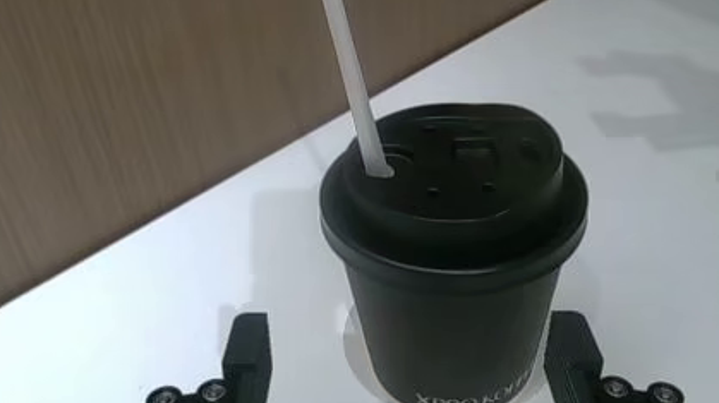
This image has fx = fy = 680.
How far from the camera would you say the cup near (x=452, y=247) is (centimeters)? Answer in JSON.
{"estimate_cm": 20.7}
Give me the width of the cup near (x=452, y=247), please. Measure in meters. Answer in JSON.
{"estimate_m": 0.080}
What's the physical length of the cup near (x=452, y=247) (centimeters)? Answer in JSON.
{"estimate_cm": 12.2}
